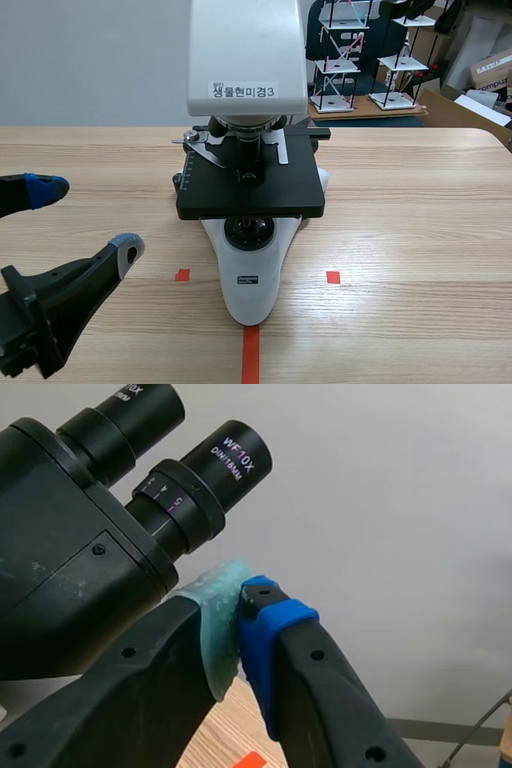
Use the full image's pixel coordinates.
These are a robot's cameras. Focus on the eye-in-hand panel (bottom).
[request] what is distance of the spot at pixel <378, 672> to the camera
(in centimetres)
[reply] about 141.3 cm
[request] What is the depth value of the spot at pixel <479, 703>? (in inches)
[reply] about 56.0 in
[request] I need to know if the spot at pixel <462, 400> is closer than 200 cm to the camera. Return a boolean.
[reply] true
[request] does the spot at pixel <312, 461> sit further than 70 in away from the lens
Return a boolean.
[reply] false
